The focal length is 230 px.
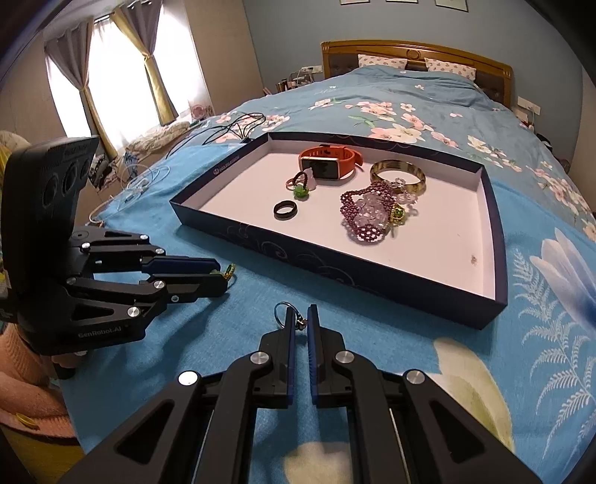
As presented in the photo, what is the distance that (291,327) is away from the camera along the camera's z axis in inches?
3.99

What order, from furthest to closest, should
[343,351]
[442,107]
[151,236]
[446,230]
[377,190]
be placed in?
[442,107]
[151,236]
[377,190]
[446,230]
[343,351]

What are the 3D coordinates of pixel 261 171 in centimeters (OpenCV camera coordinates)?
(-4.9, -11.2, 27.9)

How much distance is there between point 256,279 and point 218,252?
0.168 ft

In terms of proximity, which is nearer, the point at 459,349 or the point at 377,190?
the point at 459,349

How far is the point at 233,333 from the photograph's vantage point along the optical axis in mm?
139

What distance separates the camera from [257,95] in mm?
2294

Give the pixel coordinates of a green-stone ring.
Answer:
[301,192]

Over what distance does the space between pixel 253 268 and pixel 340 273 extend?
68 mm

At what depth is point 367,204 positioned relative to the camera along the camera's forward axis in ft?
0.605

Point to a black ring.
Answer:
(286, 209)

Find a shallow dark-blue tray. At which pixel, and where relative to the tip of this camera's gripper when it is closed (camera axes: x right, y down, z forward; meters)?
[335, 266], offset (0.022, -0.031, 0.011)

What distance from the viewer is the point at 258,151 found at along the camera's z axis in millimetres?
302

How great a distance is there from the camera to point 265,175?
0.879 ft

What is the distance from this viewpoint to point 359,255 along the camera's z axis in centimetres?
16.4

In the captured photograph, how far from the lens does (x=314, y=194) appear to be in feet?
0.730

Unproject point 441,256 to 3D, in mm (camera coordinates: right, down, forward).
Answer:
(108, -1, 150)

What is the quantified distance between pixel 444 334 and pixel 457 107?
1.298m

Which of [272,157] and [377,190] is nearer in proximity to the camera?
[377,190]

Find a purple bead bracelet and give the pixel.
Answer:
[367, 216]

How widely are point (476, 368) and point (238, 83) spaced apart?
2932 millimetres

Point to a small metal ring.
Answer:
[282,310]

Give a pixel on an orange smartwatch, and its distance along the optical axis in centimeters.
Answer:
(328,162), 22.1 centimeters
